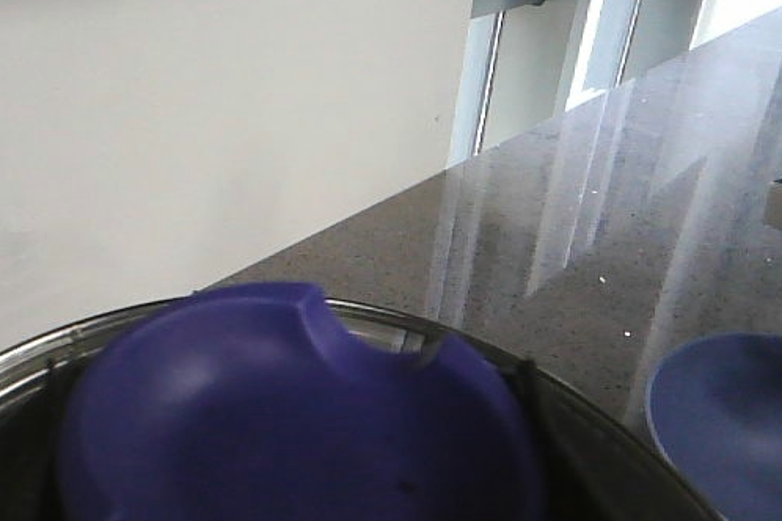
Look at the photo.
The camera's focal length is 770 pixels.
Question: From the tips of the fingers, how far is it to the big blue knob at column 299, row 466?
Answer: around 1 inch

